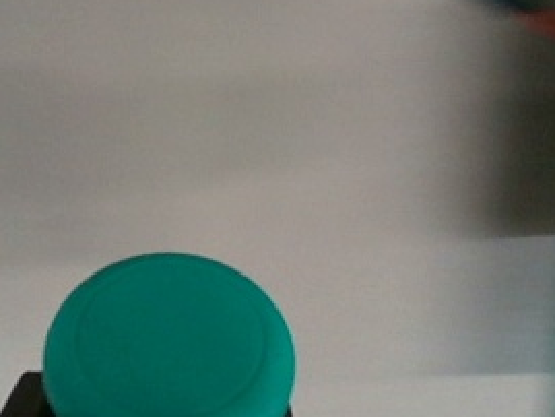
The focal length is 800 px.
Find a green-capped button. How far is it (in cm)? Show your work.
Position in the image: (170, 362)
Endpoints: (44, 363), (294, 363)
Size in the image = 294 - 44 = 250 px
Physical size ~ 3.7 cm
Depth = focal length * physical size / size in the image = 800 * 3.7 / 250 = 11.8 cm
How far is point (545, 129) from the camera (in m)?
0.26
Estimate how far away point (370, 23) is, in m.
0.25
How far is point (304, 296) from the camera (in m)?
0.31
